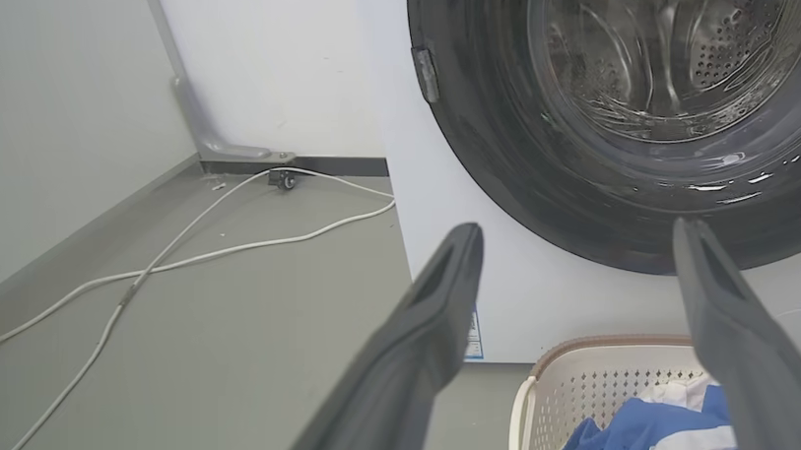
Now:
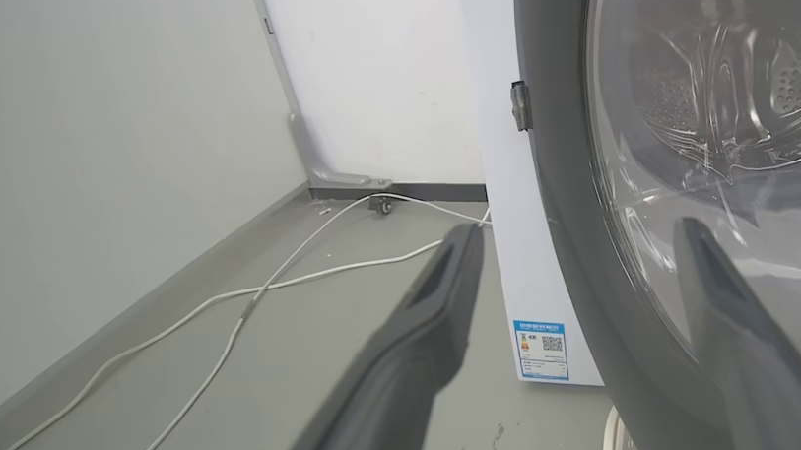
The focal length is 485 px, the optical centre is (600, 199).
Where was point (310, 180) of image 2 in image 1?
[201, 152]
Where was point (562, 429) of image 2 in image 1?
[475, 409]
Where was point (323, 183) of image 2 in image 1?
[216, 156]
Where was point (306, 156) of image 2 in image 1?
[195, 125]
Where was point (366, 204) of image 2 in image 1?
[264, 179]
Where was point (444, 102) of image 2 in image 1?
[352, 70]
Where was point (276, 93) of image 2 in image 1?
[157, 54]
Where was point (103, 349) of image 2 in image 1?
out of view
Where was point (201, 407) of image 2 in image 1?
[73, 403]
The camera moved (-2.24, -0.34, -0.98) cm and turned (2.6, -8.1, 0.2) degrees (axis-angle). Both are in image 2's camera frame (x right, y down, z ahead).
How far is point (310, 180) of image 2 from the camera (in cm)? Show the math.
Match in image 1: (201, 152)
Lens distortion: too large to triangulate
Depth ~ 123.6 cm
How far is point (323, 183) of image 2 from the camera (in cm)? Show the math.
Match in image 1: (216, 156)
Lens distortion: too large to triangulate
Depth ~ 123.6 cm
